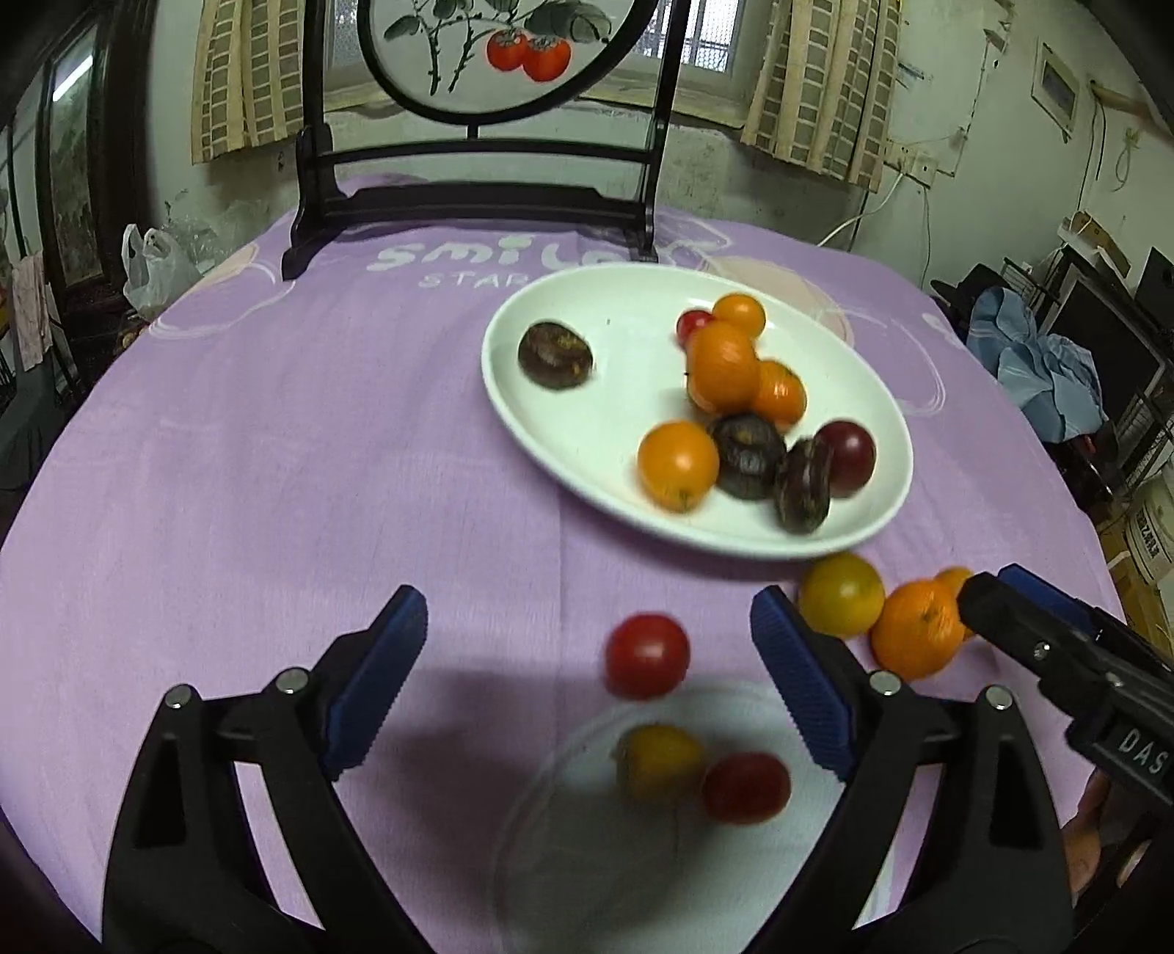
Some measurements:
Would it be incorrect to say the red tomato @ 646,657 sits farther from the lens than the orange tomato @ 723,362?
yes
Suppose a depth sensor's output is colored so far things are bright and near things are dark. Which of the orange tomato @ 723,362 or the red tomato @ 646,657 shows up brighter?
the orange tomato
